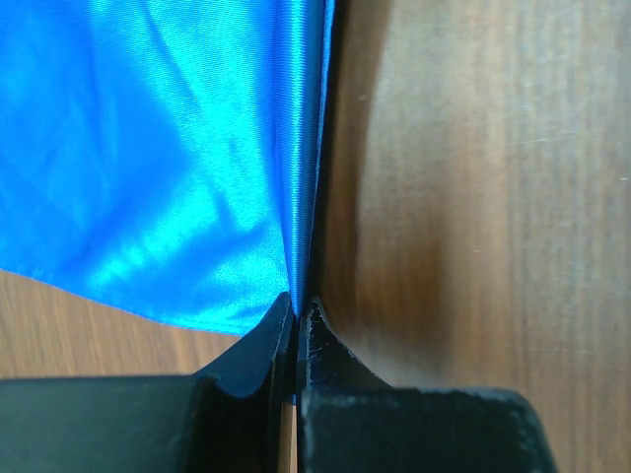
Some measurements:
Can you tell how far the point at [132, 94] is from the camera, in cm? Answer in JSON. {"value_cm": 16.2}
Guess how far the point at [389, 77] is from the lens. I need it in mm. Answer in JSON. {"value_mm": 128}
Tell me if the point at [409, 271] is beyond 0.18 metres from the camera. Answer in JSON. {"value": false}
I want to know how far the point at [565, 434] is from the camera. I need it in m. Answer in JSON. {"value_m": 0.130}
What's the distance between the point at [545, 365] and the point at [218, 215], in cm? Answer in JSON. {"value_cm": 13.2}
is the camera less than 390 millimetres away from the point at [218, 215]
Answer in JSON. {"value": true}
